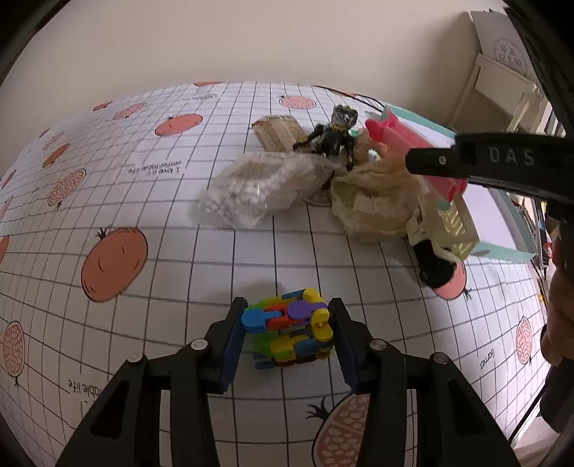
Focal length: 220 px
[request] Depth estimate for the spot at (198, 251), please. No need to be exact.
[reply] 15 centimetres.
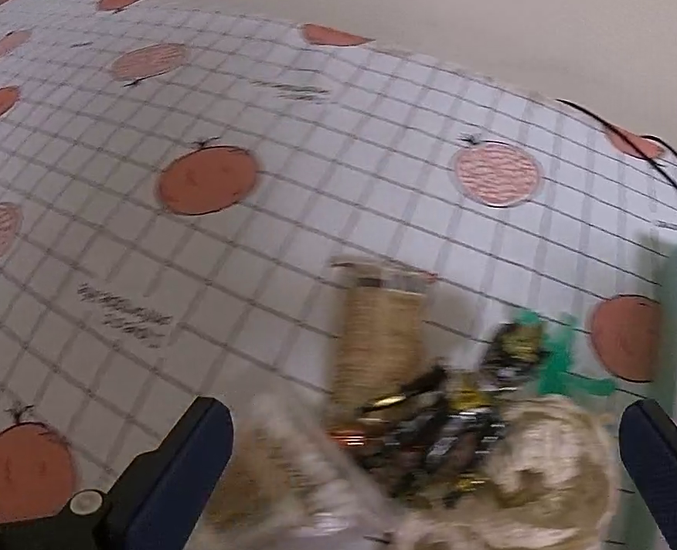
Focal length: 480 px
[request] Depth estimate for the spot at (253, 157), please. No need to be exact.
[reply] 32 centimetres.
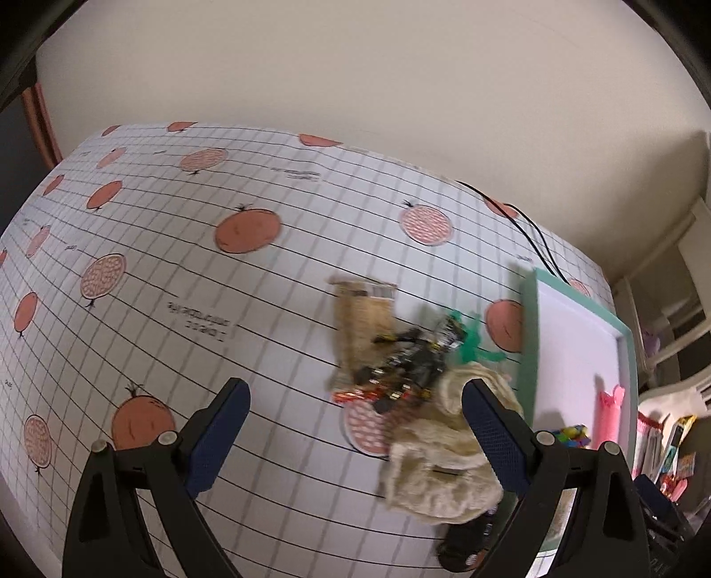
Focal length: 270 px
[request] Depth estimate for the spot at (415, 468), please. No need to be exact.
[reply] 16 centimetres.
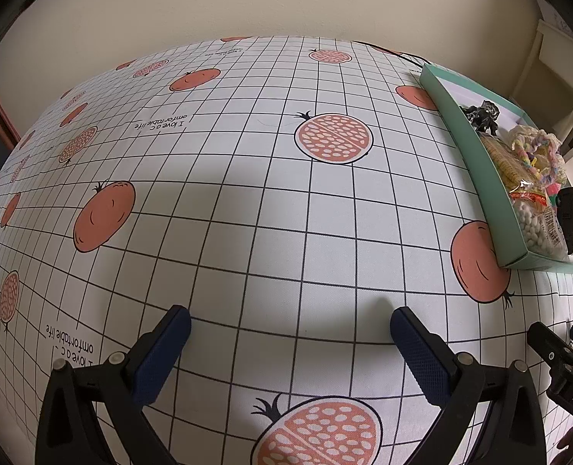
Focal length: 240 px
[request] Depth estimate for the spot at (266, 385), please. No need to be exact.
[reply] 10 centimetres.
